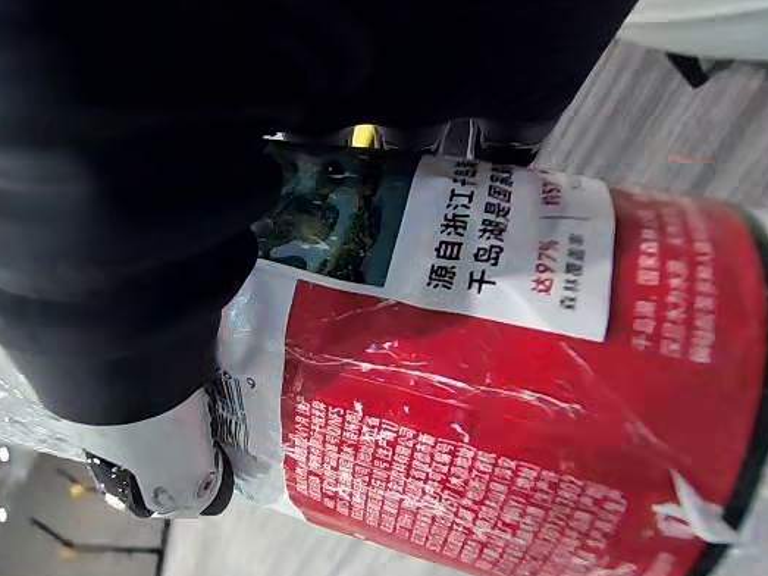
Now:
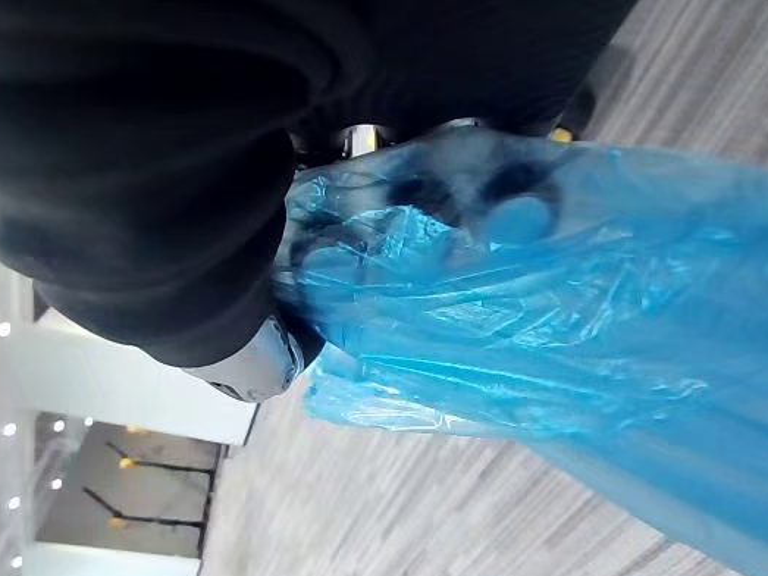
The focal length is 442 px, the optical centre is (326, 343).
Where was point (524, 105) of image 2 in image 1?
on the gripper
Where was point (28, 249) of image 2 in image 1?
on the gripper
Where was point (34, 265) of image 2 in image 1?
on the gripper
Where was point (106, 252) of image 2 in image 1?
on the gripper
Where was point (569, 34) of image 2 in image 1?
on the gripper
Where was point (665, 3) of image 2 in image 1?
hidden
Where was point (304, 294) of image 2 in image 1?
moved
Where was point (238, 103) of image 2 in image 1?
on the gripper
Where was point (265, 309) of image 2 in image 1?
on the gripper
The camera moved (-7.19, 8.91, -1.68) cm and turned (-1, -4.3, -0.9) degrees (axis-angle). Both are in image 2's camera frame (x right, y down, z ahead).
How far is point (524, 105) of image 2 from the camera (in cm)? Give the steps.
Same point in image 1: it moves with the camera, so can't triangulate
Depth by eye ≈ 7.5 cm
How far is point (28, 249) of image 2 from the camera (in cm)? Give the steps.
Same point in image 1: it moves with the camera, so can't triangulate
Depth by eye ≈ 6.0 cm
